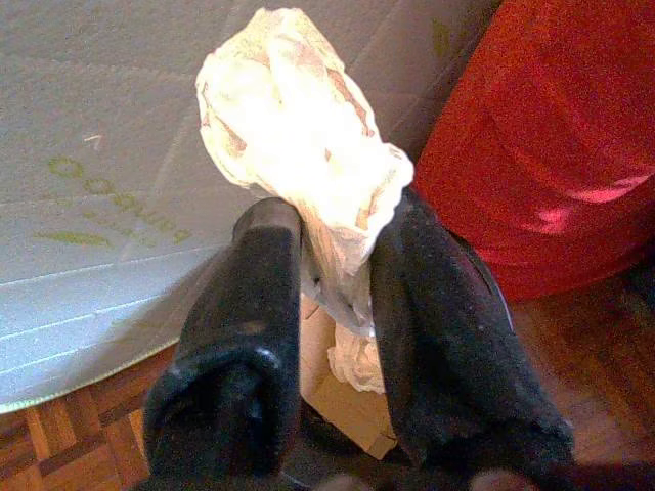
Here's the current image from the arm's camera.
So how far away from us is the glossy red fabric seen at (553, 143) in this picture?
It's 234 millimetres away.
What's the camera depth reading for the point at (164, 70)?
It's roughly 204 millimetres from the lens.
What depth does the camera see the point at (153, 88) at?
Roughly 210 millimetres.
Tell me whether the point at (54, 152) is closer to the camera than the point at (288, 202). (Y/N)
N
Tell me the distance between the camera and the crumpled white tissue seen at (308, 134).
Its depth is about 85 millimetres.
